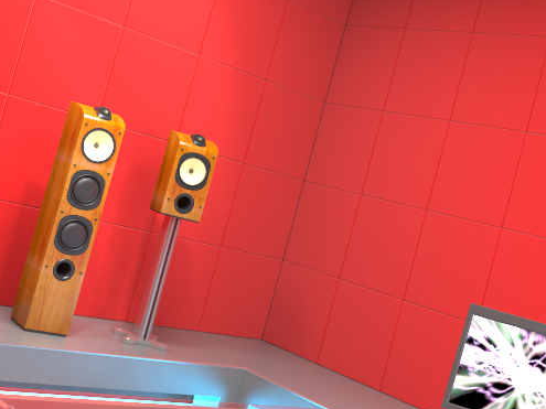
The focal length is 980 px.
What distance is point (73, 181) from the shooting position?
440cm

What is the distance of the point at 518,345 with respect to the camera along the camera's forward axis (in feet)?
7.59

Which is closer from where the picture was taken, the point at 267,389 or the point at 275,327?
the point at 267,389

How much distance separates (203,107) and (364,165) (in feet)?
3.27

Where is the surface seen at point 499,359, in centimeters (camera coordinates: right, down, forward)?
(53, 37, 231)

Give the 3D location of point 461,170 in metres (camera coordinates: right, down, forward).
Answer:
(1.00, -0.18, 5.13)

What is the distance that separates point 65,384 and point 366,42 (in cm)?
276

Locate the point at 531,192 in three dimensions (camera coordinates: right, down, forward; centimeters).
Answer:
(127, -6, 479)

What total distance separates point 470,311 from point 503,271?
255 cm

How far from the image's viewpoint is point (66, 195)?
14.4 ft

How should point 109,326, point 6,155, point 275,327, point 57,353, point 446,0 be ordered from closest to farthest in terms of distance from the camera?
point 57,353, point 6,155, point 109,326, point 446,0, point 275,327

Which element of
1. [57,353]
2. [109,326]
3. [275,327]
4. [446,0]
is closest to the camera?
[57,353]

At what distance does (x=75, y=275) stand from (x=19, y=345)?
50 centimetres

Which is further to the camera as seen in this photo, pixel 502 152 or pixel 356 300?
pixel 356 300

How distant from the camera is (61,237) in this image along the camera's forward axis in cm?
441

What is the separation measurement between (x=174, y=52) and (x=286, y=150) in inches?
39.5

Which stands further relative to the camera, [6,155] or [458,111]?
[458,111]

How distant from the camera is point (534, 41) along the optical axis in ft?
16.2

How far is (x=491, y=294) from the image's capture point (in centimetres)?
485

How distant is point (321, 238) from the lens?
19.0ft

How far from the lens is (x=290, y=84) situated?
5.79 m

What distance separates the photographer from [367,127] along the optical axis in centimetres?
569

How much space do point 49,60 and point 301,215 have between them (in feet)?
6.21
